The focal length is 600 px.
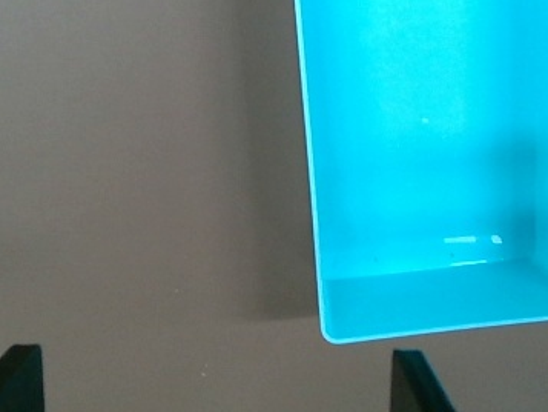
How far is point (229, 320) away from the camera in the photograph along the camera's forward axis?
61.4 centimetres

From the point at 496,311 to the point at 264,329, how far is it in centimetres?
22.4

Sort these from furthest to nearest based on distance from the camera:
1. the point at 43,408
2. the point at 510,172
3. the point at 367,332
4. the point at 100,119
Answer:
1. the point at 510,172
2. the point at 100,119
3. the point at 367,332
4. the point at 43,408

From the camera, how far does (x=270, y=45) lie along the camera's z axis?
53.3 centimetres

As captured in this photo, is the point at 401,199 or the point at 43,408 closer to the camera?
the point at 43,408

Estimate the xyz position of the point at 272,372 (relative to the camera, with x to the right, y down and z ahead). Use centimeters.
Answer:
(-0.2, 17.1, 63.4)

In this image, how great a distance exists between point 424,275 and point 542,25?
26.2 cm

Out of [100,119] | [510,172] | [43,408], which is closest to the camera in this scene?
[43,408]

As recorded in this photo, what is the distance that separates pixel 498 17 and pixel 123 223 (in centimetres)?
40.2

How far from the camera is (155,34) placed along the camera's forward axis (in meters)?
0.52

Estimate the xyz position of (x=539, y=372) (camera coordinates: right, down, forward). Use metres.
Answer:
(0.281, 0.175, 0.652)

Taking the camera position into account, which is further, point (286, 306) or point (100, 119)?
point (286, 306)

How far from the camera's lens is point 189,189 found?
570 millimetres

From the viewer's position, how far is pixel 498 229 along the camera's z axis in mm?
601

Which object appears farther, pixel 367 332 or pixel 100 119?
pixel 100 119

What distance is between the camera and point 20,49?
521 millimetres

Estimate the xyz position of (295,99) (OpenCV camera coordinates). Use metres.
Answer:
(0.020, -0.100, 0.549)

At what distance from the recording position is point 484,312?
0.53 meters

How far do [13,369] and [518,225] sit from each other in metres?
0.55

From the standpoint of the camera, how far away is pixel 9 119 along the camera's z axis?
0.54m

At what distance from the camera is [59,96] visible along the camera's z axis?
536mm

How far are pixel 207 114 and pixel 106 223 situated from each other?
145 millimetres

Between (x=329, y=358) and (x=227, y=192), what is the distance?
206 millimetres
